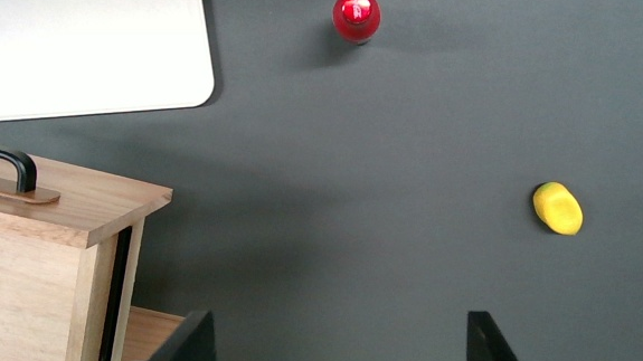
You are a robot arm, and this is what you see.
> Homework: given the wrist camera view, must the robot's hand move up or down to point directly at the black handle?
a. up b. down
a.
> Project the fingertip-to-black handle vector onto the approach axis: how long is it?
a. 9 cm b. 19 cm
b.
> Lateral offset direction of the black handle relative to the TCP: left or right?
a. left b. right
a.
